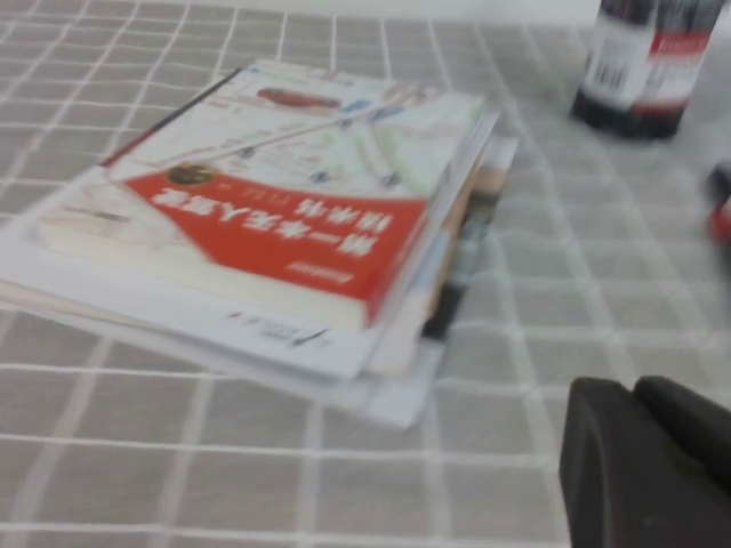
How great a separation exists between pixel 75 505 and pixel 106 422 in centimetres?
3.8

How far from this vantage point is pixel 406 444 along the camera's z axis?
27.7 cm

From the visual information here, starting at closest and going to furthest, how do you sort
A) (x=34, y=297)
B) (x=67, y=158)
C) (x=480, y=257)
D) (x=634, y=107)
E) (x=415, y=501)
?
(x=415, y=501), (x=34, y=297), (x=480, y=257), (x=67, y=158), (x=634, y=107)

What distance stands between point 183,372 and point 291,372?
4.7 centimetres

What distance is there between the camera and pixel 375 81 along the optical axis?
49.7cm

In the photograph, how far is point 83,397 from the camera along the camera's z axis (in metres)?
0.284

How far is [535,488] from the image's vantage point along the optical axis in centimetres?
26.5

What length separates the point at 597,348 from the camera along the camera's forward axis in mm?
336

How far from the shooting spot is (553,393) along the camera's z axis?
308 mm

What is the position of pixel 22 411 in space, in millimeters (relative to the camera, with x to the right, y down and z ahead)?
(-133, 51, 276)

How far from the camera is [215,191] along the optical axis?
1.173 feet

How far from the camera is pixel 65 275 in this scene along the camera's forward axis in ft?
1.021

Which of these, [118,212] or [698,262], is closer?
[118,212]

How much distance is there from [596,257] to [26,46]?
50.9cm

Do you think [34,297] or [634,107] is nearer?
[34,297]

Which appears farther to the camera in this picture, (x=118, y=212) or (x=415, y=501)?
(x=118, y=212)

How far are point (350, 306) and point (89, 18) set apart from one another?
532mm

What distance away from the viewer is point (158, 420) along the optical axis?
277 mm

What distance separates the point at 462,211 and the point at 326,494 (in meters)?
0.203

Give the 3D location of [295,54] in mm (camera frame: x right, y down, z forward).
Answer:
(-57, -207, 626)

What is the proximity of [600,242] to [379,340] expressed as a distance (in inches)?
7.30

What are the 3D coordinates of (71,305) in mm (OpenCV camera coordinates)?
(-125, 10, 304)

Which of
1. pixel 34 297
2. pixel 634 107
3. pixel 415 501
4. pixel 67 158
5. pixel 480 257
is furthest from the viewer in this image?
pixel 634 107
